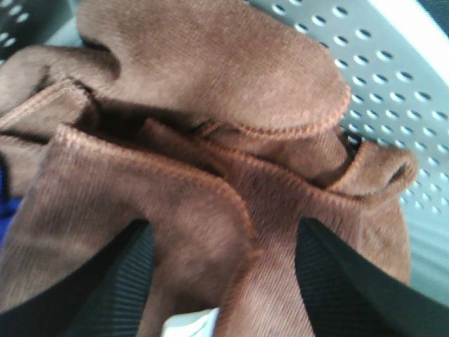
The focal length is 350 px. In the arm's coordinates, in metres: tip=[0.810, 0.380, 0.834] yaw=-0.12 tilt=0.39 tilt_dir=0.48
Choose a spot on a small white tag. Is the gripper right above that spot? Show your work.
Small white tag: pixel (190, 325)
Where the gripper would land: (220, 241)
Error right in the image: about -0.012 m
Error up in the image: about -0.025 m
Image right, in the arm's axes = (cos(yaw), sin(yaw)) = (cos(-0.12), sin(-0.12)) = (0.993, -0.120)
Image up, in the arm's axes = (-sin(yaw), cos(yaw)) = (0.120, 0.993)
Move = error right * image right + error up * image up = -0.012 * (0.993, -0.120) + (-0.025) * (0.120, 0.993) = (-0.015, -0.023) m
New position = tip + move = (0.810, 0.380) + (-0.015, -0.023) = (0.795, 0.357) m
Length of the move = sqrt((-0.015)^2 + (-0.023)^2) = 0.027 m
Lined up (within 0.02 m)? 0.027 >= 0.02, so no
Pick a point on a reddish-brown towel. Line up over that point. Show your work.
Reddish-brown towel: pixel (211, 140)
Where the gripper would land: (220, 241)
Error right in the image: about 0.005 m (as if seen from straight overhead; perspective puts the point's pixel left of the landing spot)
Error up in the image: about 0.033 m
Image right, in the arm's axes = (cos(yaw), sin(yaw)) = (cos(-0.12), sin(-0.12)) = (0.993, -0.120)
Image up, in the arm's axes = (-sin(yaw), cos(yaw)) = (0.120, 0.993)
Move = error right * image right + error up * image up = 0.005 * (0.993, -0.120) + 0.033 * (0.120, 0.993) = (0.009, 0.032) m
New position = tip + move = (0.810, 0.380) + (0.009, 0.032) = (0.819, 0.412) m
Length of the move = sqrt(0.009^2 + 0.032^2) = 0.033 m
Lined up before the move (within 0.02 m)? 0.033 >= 0.02, so no
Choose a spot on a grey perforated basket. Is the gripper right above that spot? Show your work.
Grey perforated basket: pixel (393, 105)
Where the gripper would land: (220, 241)
Error right in the image: about 0.064 m
Error up in the image: about 0.049 m
Image right, in the arm's axes = (cos(yaw), sin(yaw)) = (cos(-0.12), sin(-0.12)) = (0.993, -0.120)
Image up, in the arm's axes = (-sin(yaw), cos(yaw)) = (0.120, 0.993)
Move = error right * image right + error up * image up = 0.064 * (0.993, -0.120) + 0.049 * (0.120, 0.993) = (0.069, 0.041) m
New position = tip + move = (0.810, 0.380) + (0.069, 0.041) = (0.879, 0.421) m
Length of the move = sqrt(0.069^2 + 0.041^2) = 0.080 m
Lined up (within 0.02 m)? 0.080 >= 0.02, so no
